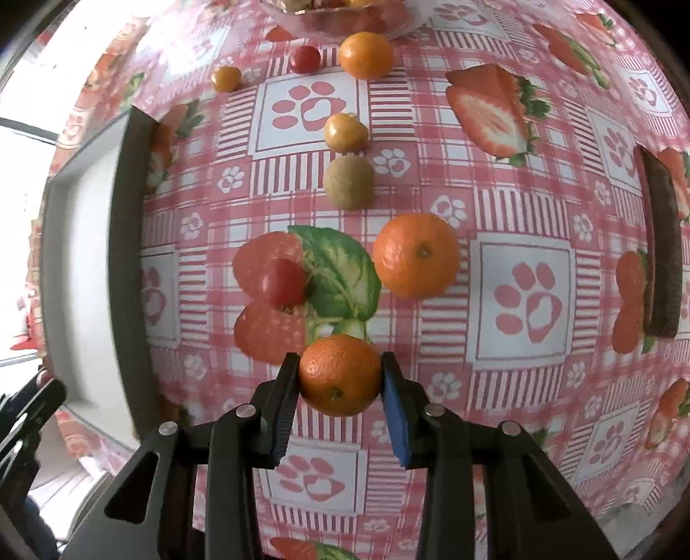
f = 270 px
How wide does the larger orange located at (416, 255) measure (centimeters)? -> To grasp the larger orange located at (416, 255), the gripper must open about 4.0 centimeters.
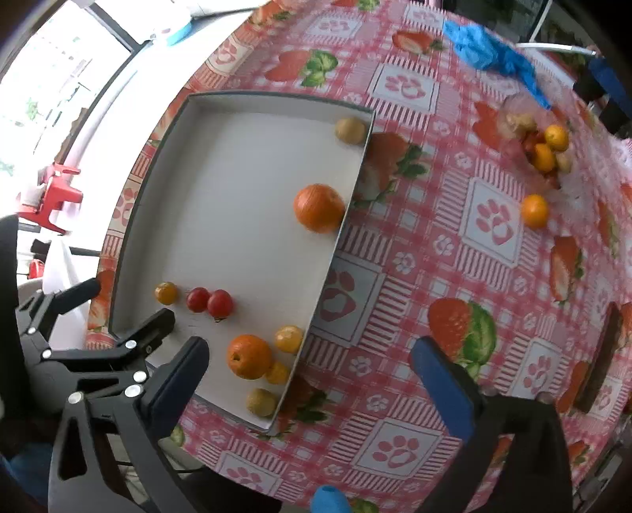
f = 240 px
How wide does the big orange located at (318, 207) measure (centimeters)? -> To grasp the big orange located at (318, 207), the gripper must open about 4.1 centimeters.
